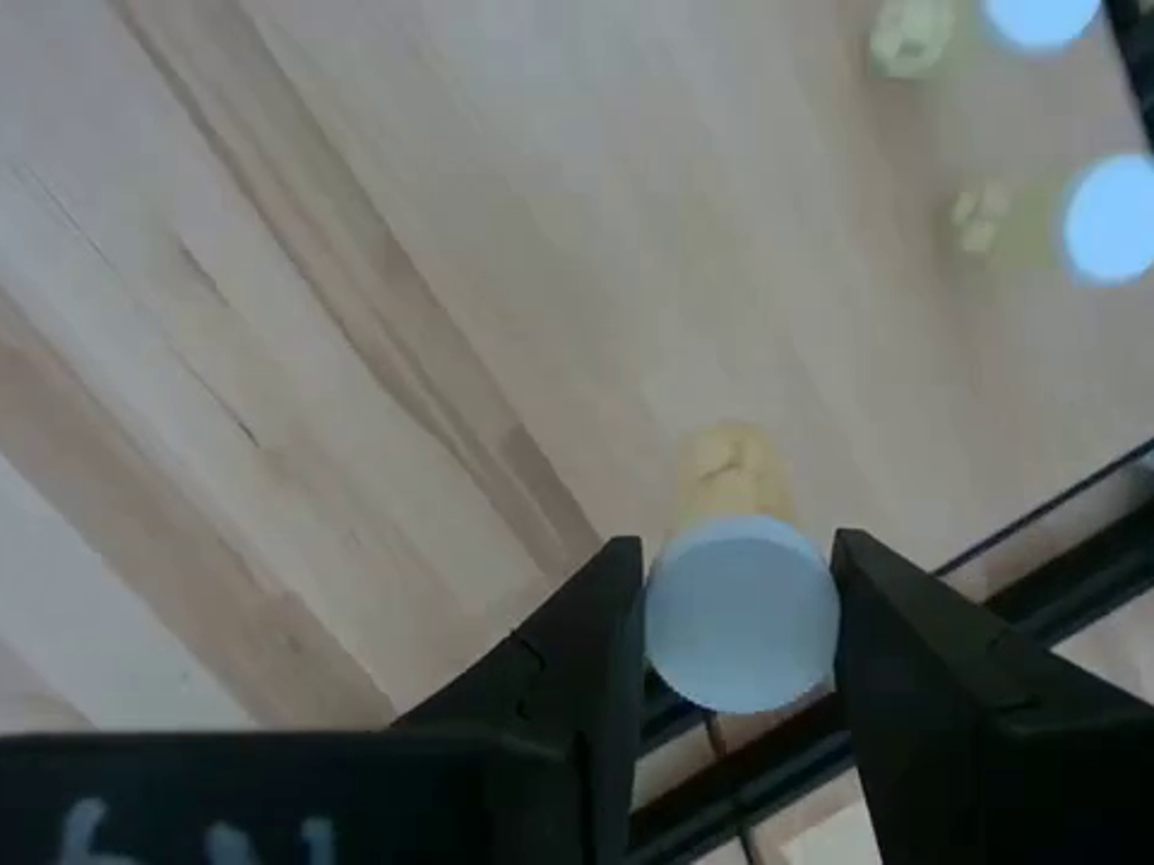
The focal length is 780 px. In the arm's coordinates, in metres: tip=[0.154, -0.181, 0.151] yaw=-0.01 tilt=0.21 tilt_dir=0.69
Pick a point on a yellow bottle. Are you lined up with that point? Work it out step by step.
Yellow bottle: pixel (736, 611)
Going straight down, the gripper lands at: (721, 570)
Gap right in the picture ≈ -0.002 m
Gap up in the picture ≈ 0.001 m
Picture right, in the arm's axes = (cos(yaw), sin(yaw)) = (cos(-0.01), sin(-0.01)) = (1.000, -0.010)
Picture up, in the arm's axes = (-sin(yaw), cos(yaw)) = (0.010, 1.000)
Move = gap right · picture right + gap up · picture up = -0.002 · (1.000, -0.010) + 0.001 · (0.010, 1.000) = (-0.002, 0.001) m
Target = tip + move = (0.154, -0.181) + (-0.002, 0.001) = (0.152, -0.180) m
Distance to move = √((-0.002)² + 0.001²) = 0.002 m
Lined up (within 0.02 m)? 0.002 < 0.02, so yes
